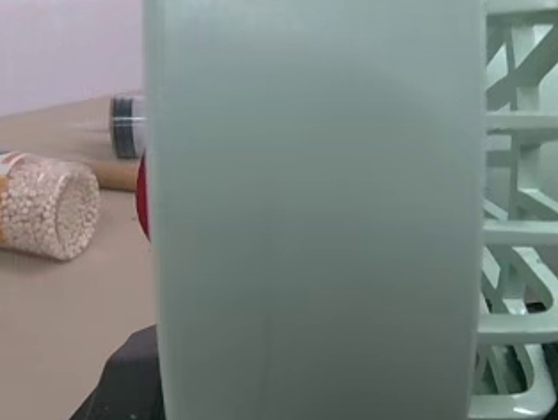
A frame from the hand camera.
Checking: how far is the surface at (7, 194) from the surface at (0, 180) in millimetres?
10 millimetres
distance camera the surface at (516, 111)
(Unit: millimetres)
73 millimetres
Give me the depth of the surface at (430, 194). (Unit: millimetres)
55 millimetres
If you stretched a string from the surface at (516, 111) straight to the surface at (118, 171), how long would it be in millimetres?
461 millimetres
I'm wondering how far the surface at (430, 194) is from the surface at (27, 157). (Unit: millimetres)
402 millimetres
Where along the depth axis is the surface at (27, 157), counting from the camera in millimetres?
423 millimetres
